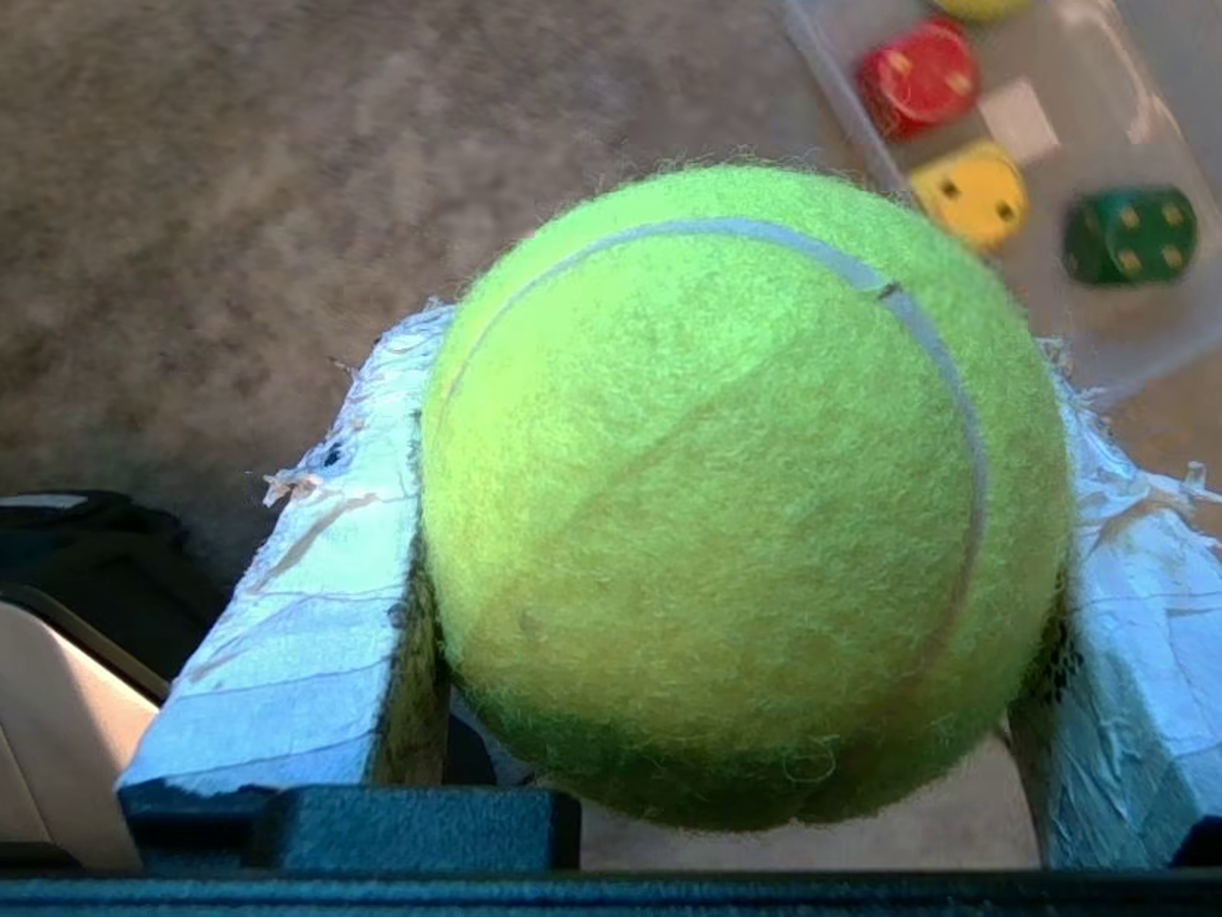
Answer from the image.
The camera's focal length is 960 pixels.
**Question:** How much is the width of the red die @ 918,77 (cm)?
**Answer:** 5.5 centimeters

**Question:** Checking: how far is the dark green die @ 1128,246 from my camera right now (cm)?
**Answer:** 48.5 centimeters

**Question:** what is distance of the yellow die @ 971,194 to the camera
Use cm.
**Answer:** 48.0 centimeters

